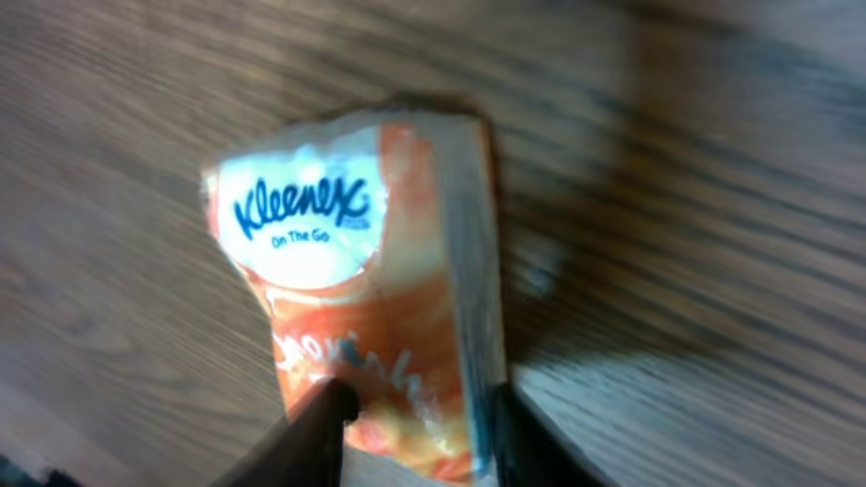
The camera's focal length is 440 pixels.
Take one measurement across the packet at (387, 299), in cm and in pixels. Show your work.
True span ≈ 4.6 cm
Opposite edges: (266, 309), (498, 290)
Span in pixels = √((498 - 266)² + (309 - 290)²) = 233 px
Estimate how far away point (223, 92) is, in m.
0.108
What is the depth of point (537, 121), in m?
0.080
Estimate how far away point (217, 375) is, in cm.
16.6
